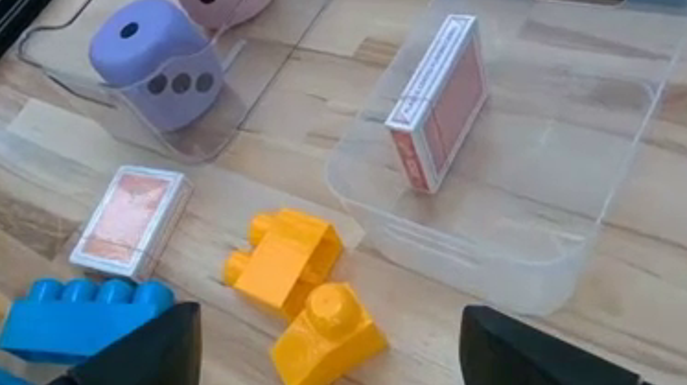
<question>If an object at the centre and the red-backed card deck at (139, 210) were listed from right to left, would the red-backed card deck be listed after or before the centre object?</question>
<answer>After</answer>
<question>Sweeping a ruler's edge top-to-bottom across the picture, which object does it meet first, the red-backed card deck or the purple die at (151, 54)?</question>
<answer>The purple die</answer>
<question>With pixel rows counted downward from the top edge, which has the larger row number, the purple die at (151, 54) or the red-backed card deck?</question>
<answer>The red-backed card deck</answer>
